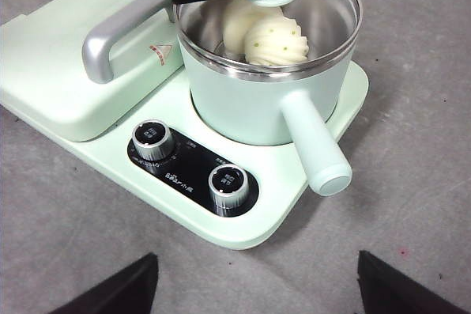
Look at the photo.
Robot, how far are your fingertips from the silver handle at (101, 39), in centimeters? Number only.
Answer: 27.6
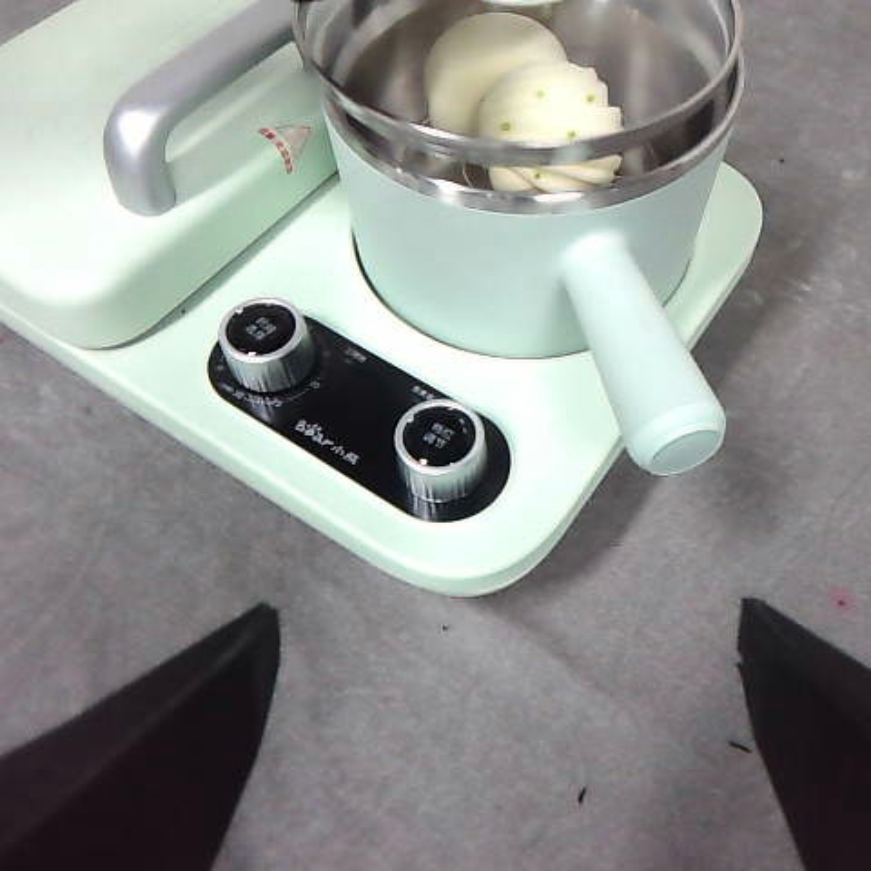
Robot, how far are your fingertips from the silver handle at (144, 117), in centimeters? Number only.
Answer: 27.5
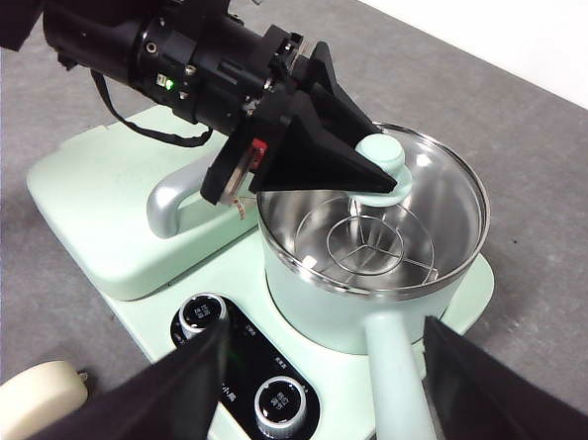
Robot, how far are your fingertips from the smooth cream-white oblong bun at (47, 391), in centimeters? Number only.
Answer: 28.8
